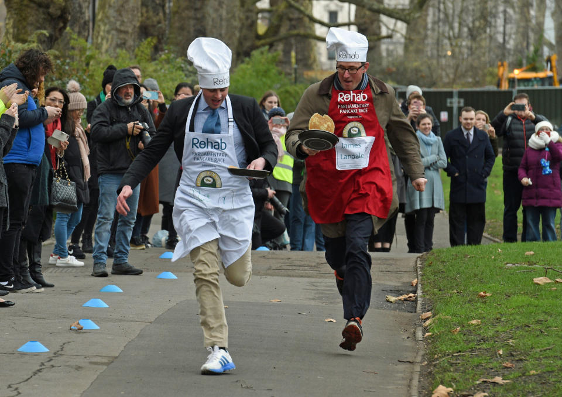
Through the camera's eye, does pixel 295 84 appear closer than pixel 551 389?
No

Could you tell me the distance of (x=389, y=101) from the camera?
13.5 metres

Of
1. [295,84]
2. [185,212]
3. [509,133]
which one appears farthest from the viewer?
[295,84]

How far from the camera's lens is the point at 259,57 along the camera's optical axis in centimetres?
5781

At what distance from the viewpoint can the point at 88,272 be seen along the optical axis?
66.4ft

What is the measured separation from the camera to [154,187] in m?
24.4

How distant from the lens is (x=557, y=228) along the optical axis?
3281 centimetres

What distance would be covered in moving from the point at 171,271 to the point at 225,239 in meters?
8.48

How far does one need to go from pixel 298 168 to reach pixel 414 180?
9738 millimetres

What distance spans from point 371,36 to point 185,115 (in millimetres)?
59323

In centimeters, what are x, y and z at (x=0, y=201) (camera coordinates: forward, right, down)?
(1490, -227, 2)

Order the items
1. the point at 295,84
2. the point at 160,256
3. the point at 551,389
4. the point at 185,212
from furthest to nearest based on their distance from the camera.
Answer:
the point at 295,84 → the point at 160,256 → the point at 185,212 → the point at 551,389

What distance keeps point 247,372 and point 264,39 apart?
57.1 metres

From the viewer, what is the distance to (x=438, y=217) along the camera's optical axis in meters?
39.4

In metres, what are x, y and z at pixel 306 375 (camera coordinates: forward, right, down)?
(11.48, 0.16, 1.10)

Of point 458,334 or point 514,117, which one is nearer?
point 458,334

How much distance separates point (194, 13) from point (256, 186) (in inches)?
1419

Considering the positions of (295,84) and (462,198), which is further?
(295,84)

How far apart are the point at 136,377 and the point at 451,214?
15.6 m

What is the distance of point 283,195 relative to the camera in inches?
1027

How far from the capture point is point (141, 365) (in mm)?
11680

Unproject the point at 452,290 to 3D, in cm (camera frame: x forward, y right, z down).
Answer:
(1705, 159, 86)

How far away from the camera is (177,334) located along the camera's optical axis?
13648 mm
